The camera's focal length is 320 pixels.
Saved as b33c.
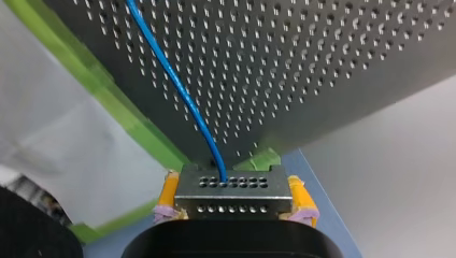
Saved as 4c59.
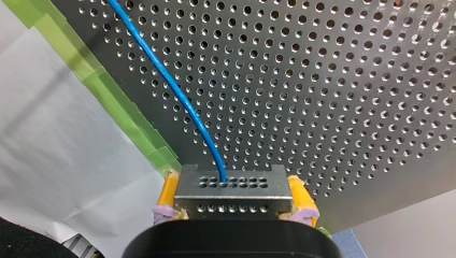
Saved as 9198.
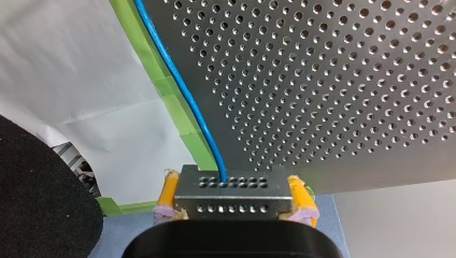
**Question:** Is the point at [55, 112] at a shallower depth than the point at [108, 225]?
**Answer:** yes

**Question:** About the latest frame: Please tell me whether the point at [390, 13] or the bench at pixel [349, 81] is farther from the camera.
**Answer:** bench at pixel [349, 81]

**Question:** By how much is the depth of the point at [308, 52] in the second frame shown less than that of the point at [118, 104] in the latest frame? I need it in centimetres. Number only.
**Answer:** 15.0

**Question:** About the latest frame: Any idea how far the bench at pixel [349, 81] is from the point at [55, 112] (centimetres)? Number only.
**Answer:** 48.7

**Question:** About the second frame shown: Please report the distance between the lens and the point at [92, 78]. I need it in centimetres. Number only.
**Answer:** 40.6

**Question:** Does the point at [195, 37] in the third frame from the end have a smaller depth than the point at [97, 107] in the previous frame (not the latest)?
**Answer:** yes

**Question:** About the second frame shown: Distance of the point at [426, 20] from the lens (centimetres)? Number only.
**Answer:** 31.0

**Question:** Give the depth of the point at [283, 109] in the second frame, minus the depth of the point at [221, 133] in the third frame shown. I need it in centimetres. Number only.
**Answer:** -8.0

